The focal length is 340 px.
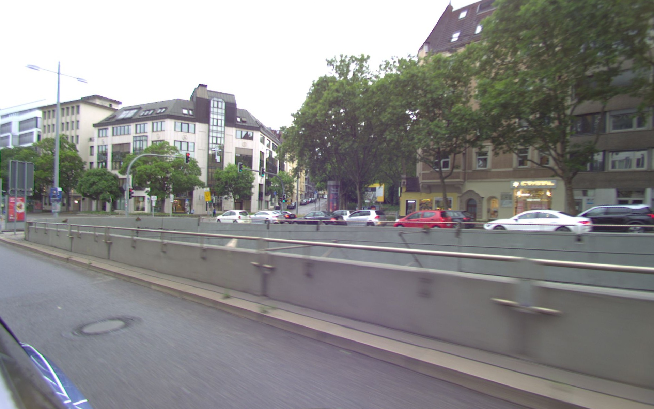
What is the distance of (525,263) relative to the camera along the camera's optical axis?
1079 centimetres

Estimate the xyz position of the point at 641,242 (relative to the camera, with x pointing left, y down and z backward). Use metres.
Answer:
(-8.58, 1.03, -9.14)

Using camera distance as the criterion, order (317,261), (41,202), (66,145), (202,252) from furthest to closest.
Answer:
(41,202)
(66,145)
(202,252)
(317,261)

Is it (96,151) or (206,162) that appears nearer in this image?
(206,162)

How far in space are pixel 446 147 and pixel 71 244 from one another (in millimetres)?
25823

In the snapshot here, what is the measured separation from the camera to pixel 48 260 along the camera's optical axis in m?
10.7

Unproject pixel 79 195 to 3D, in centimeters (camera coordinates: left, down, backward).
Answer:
(4534, -134, -6343)

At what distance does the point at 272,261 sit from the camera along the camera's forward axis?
17967mm

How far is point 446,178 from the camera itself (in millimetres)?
29926

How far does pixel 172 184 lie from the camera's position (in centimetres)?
5682

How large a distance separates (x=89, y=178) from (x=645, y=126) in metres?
78.2

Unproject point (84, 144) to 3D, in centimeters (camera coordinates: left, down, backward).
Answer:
(5340, -1284, -7653)

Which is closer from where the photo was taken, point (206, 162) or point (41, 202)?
point (206, 162)

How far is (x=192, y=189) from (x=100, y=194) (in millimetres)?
18486

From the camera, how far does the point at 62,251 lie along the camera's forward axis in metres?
12.0

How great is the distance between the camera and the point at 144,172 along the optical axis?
51772 mm

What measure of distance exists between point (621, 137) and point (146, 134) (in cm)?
7158

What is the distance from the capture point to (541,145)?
26038mm

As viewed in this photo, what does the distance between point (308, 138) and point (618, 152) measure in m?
26.3

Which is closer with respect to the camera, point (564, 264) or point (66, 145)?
point (564, 264)

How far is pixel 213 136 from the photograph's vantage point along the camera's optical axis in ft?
222

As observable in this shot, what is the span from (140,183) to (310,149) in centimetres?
3589

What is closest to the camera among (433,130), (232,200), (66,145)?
(433,130)
